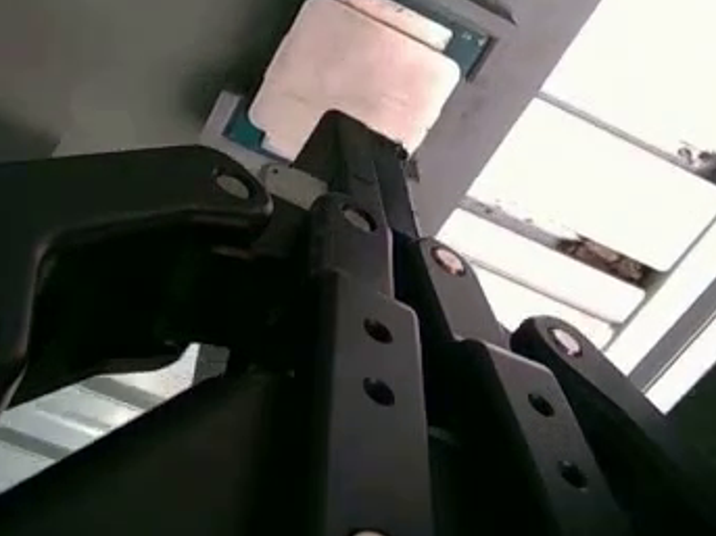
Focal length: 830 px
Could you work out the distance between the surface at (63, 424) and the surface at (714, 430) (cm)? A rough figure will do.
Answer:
roughly 136 centimeters
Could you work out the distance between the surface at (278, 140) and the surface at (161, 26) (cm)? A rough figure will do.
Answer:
roughly 4 centimeters
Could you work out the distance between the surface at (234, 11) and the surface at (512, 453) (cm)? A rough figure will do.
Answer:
roughly 15 centimeters
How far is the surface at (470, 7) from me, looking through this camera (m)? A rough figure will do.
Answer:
roughly 0.19 meters
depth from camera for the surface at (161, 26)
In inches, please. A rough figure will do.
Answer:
roughly 8 inches
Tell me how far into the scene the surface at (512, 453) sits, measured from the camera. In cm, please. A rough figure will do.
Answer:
roughly 9 centimeters
